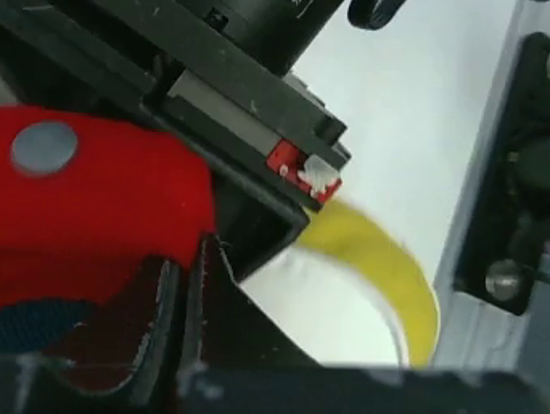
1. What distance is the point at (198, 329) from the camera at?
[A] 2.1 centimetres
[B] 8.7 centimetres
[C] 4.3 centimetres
[B]
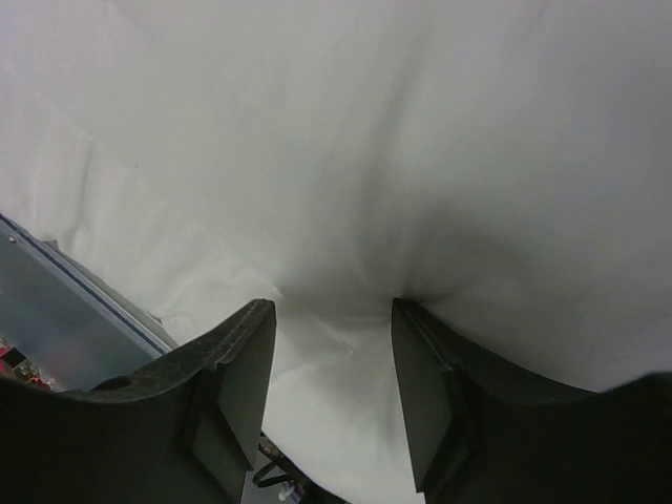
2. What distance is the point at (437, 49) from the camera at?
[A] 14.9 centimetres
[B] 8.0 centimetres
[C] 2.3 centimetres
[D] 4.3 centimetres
[B]
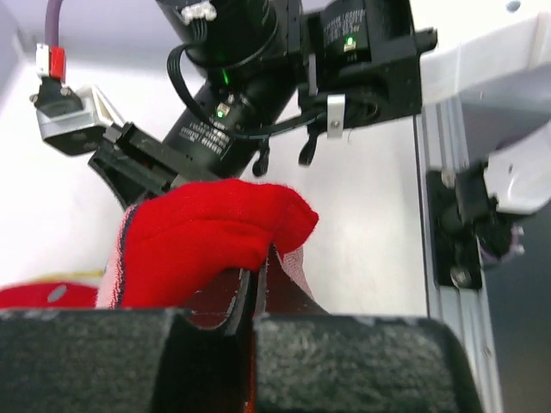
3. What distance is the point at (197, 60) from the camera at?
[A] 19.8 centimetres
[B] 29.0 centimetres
[A]
